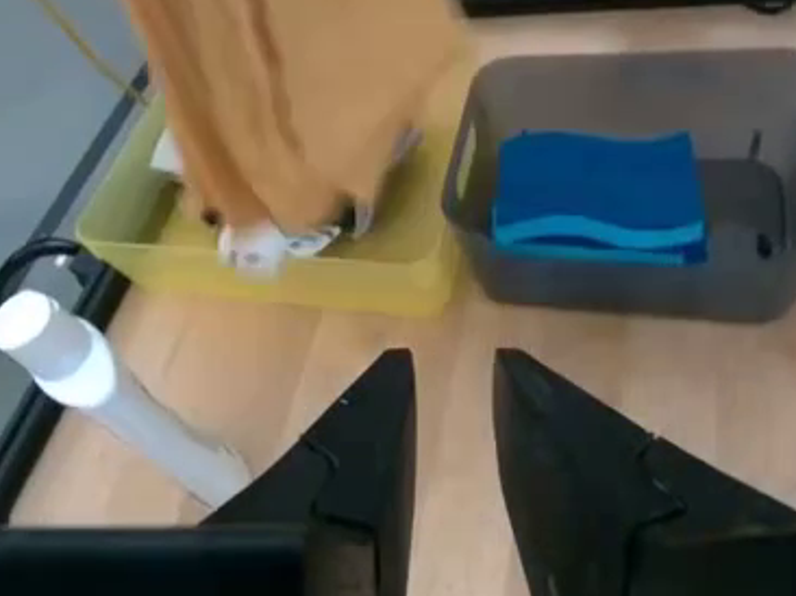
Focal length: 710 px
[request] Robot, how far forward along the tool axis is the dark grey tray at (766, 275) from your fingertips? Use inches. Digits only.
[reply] 8.8
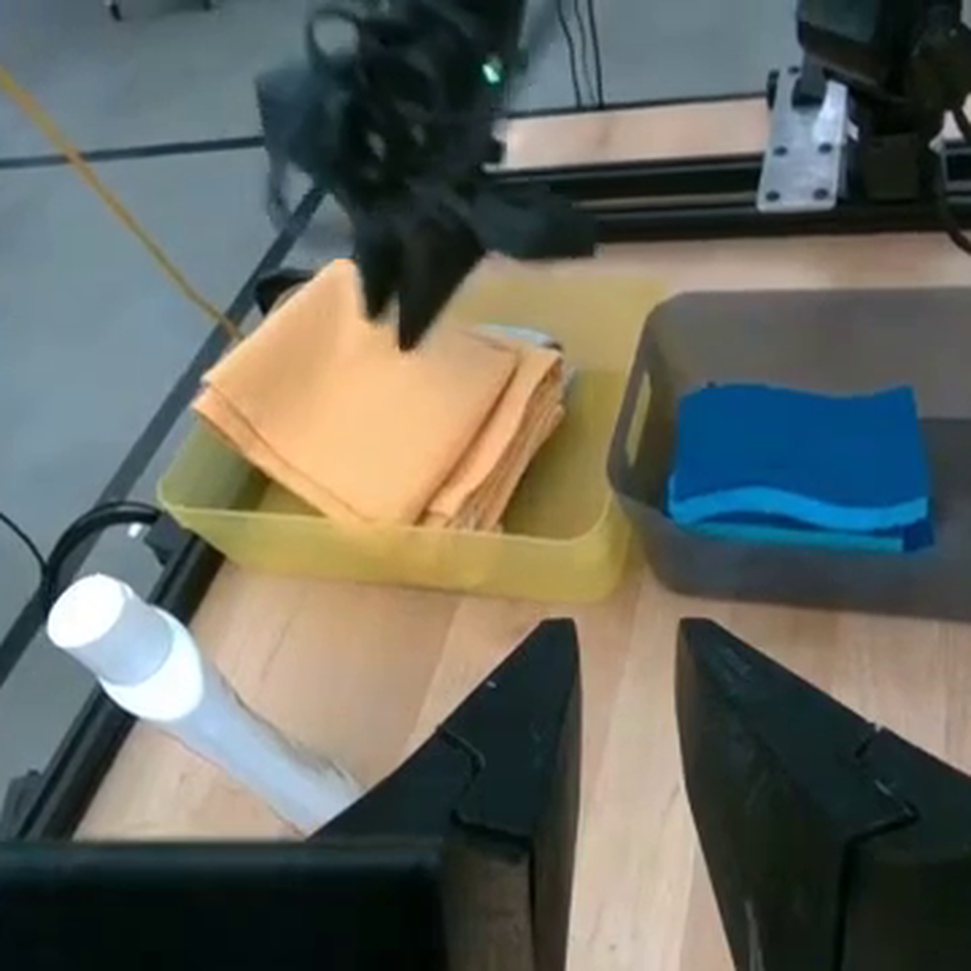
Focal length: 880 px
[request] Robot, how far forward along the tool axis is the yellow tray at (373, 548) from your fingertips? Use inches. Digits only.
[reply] 12.2
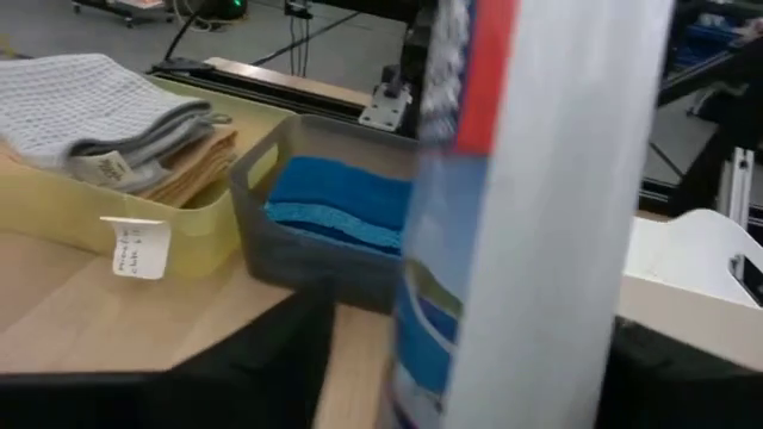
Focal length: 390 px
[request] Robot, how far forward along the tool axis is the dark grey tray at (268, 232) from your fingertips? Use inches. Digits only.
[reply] 5.5
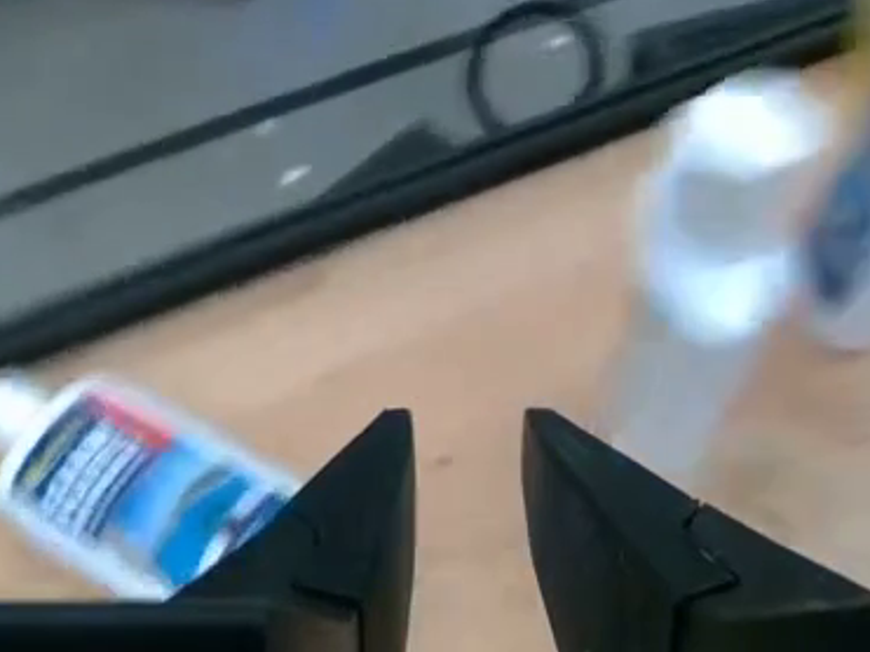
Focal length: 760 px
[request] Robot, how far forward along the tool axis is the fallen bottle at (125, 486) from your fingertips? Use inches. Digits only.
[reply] 5.6
